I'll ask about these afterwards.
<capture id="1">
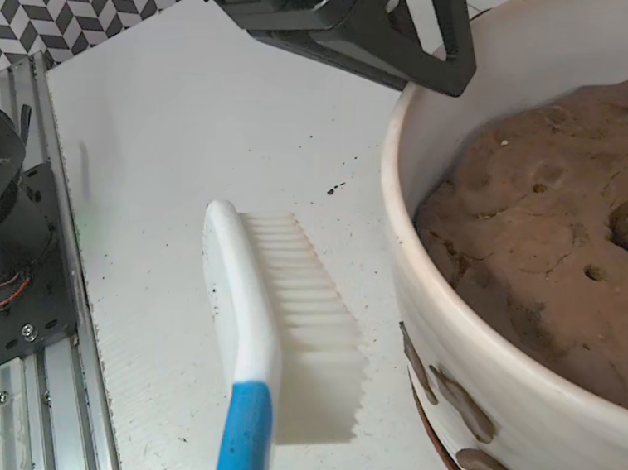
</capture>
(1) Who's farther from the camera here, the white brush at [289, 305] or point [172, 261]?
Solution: Point [172, 261].
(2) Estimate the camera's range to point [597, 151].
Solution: Roughly 27.9cm.
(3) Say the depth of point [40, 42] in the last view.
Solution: Roughly 61.5cm.
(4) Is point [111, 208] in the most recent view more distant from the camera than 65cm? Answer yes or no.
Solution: No.
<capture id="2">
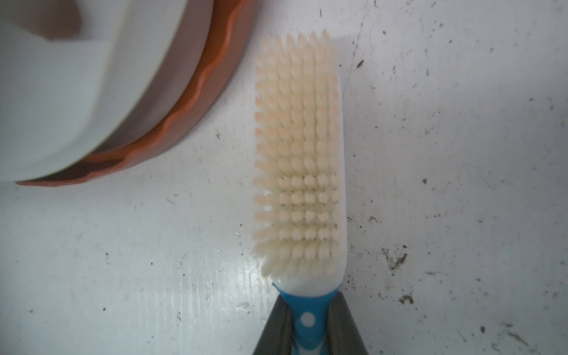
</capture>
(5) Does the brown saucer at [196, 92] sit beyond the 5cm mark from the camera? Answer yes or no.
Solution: Yes.
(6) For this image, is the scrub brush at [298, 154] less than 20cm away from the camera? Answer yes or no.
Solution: Yes.
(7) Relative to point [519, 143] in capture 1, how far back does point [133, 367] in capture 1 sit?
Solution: Roughly 9.0cm.
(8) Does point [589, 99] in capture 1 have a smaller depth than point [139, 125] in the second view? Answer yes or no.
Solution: No.
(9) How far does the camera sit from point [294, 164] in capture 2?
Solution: Roughly 8.3cm.
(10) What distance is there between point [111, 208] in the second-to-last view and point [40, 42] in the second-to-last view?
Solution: Roughly 29.5cm.
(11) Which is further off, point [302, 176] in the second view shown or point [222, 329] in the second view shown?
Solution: Point [222, 329] in the second view shown.
